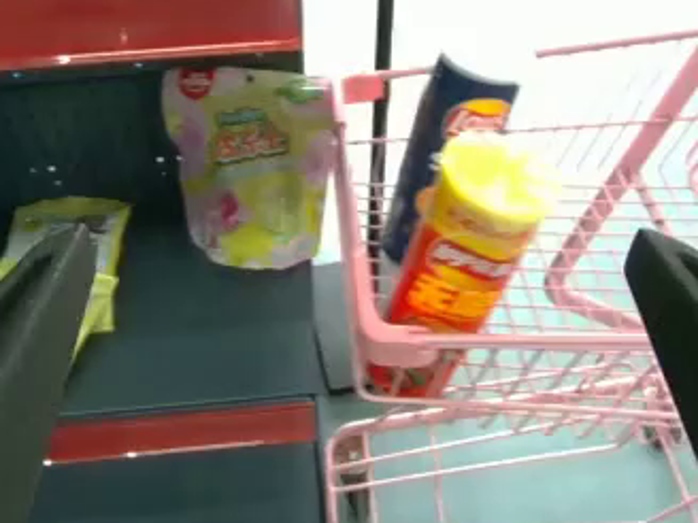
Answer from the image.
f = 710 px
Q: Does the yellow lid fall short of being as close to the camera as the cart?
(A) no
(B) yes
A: A
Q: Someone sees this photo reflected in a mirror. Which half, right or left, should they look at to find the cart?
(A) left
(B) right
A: A
